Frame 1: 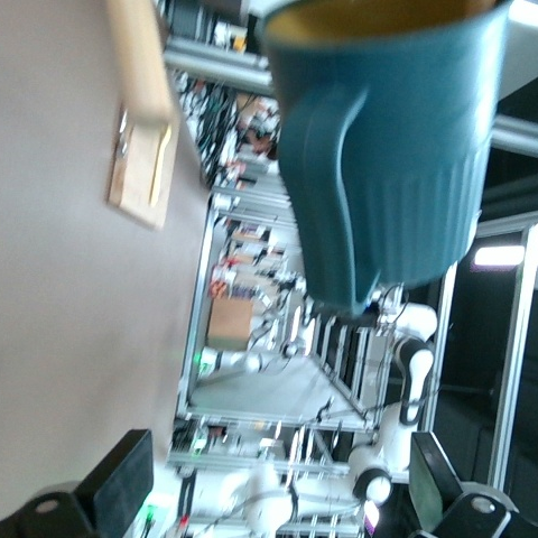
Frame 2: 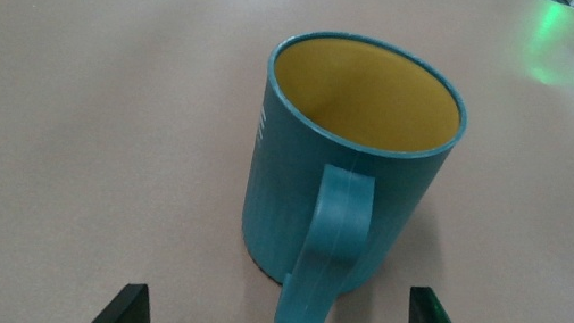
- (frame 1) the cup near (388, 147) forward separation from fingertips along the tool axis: 0.7 cm
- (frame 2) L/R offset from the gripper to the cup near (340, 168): 2.1 cm right
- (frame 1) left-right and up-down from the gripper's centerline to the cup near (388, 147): 3.9 cm right; 10.9 cm up
